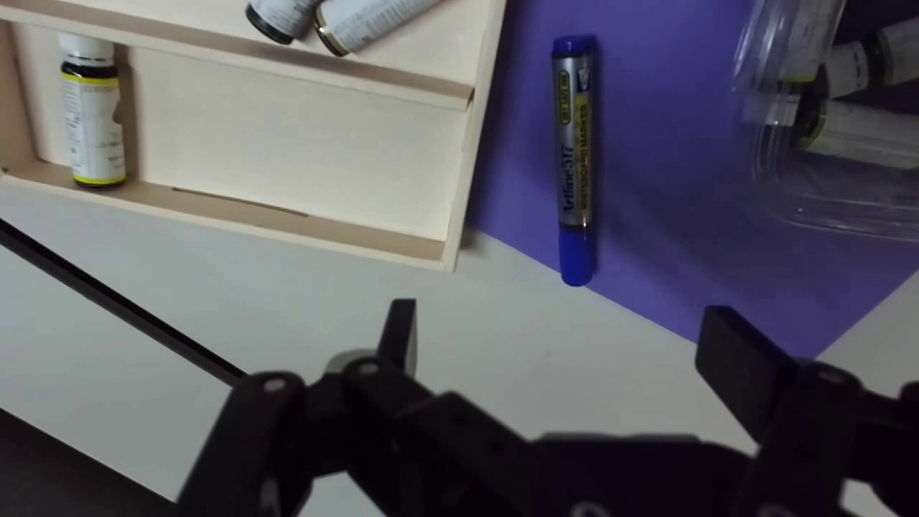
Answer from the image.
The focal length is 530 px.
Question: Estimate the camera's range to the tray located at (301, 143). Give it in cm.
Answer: 28.2

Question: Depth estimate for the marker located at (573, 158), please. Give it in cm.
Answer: 25.5

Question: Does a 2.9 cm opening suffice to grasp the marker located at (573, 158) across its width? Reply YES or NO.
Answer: YES.

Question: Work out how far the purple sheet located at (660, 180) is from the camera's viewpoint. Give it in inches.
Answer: 10.8

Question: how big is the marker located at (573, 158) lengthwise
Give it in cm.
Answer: 12.7

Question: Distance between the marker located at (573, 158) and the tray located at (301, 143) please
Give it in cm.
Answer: 14.3

